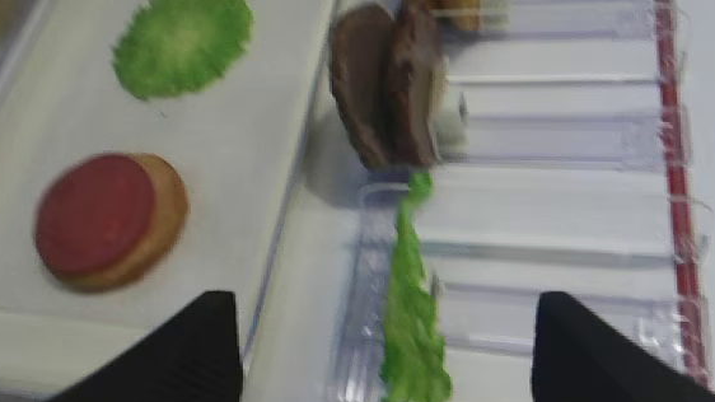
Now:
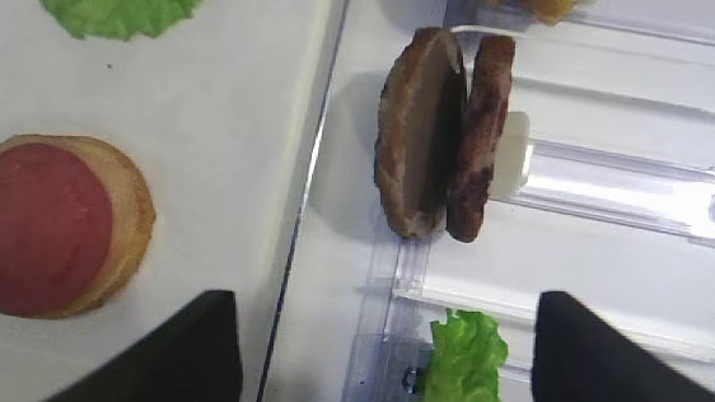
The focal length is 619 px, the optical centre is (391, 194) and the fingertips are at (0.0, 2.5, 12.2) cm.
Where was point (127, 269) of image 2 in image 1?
[164, 239]
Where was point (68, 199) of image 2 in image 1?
[123, 187]
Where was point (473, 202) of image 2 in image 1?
[398, 83]
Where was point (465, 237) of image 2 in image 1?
[403, 130]
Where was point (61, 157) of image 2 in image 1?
[122, 161]
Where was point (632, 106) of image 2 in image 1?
[550, 87]
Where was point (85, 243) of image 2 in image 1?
[132, 216]
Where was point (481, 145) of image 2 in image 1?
[399, 46]
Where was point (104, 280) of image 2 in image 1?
[144, 245]
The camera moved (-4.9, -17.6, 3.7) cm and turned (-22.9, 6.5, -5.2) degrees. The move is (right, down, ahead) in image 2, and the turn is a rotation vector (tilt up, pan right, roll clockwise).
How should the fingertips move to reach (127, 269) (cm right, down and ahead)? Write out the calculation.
Match in image 1: (164, 239)
Lens distortion: small
With the camera's turn undone = (164, 239) rotated by (22.9, -6.5, 5.2) degrees = (71, -48)
Shift in y = -48 − 269 = -317 px
Pixels from centre = -48 − 194 = -242 px
Depth = (focal length × move down − pixels from centre × move ahead) ÷ shift = (619 × (-17.6) − (-242) × 3.7) ÷ (-317) = (-10894.4 − (-895.4)) ÷ (-317) = -9999 ÷ (-317) = 31.5 cm
Right of the camera = (x − centre x) × depth ÷ focal length = (127 − 391) × 31.5 ÷ 619 = -13.4 cm
Down from the camera = (y − centre y) × depth ÷ focal length = (269 − 194) × 31.5 ÷ 619 = 3.8 cm
Offset = (right, down, depth) − fingertips = (-13.4, 3.8, 31.5) − (0.0, 2.5, 12.2) = (-13.4, 1.3, 19.3) cm
Between the fingers? no
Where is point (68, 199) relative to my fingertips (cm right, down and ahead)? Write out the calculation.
Match in image 1: (123, 187)
Lens distortion: small
With the camera's turn undone = (123, 187) rotated by (22.9, -6.5, 5.2) degrees = (15, -118)
Shift in y = -118 − 199 = -317 px
Pixels from centre = -118 − 194 = -312 px
Depth = (focal length × move down − pixels from centre × move ahead) ÷ shift = (619 × (-17.6) − (-312) × 3.7) ÷ (-317) = (-10894.4 − (-1154.4)) ÷ (-317) = -9740 ÷ (-317) = 30.7 cm
Right of the camera ≈ -15.8 cm
Down from the camera ≈ 0.2 cm
Offset = (right, down, depth) − fingertips = (-15.8, 0.2, 30.7) − (0.0, 2.5, 12.2) = (-15.8, -2.3, 18.5) cm
Between the fingers? no
